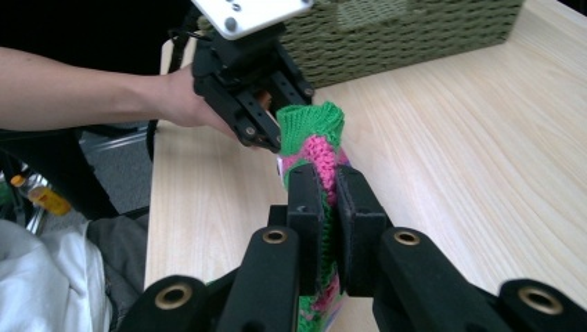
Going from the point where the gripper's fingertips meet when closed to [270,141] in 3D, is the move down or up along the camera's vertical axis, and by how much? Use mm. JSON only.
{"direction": "up", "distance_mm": 24}

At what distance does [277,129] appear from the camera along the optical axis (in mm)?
217

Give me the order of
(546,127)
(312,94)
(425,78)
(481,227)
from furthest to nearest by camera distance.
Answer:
(425,78) → (546,127) → (481,227) → (312,94)

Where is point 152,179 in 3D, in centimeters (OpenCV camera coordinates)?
(-16.1, 1.5, 34.6)

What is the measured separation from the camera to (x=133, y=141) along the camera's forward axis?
1236mm

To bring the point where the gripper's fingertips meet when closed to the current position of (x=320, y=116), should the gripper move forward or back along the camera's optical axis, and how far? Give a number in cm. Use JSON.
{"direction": "forward", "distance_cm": 2.7}

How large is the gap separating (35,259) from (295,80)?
1.223 ft

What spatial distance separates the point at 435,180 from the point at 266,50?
7.84 inches

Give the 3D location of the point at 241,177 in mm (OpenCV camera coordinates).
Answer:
(-56, 13, 328)

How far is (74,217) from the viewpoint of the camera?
1.118 meters

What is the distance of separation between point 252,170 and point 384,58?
22.1cm

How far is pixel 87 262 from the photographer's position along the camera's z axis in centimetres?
37.2

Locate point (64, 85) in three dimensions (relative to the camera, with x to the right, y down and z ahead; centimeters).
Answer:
(-22.2, -7.8, 29.0)

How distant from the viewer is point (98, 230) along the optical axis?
42.5 cm

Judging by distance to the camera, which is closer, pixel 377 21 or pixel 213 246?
pixel 213 246

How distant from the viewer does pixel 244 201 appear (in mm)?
310

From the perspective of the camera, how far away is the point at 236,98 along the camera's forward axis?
0.220 metres

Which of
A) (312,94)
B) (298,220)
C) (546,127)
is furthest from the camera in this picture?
(546,127)

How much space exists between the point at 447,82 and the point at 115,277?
477mm

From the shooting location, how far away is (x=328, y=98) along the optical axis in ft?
1.259

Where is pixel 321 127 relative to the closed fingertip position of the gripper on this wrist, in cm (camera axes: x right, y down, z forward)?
(0.4, -2.3, 2.1)

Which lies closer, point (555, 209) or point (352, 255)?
point (352, 255)

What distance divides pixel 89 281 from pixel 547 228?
0.475 meters

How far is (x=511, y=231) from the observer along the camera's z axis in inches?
9.94

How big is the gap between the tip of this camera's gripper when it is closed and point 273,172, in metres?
0.216

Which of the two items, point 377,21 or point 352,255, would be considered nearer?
point 352,255

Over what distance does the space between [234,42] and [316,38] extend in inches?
6.84
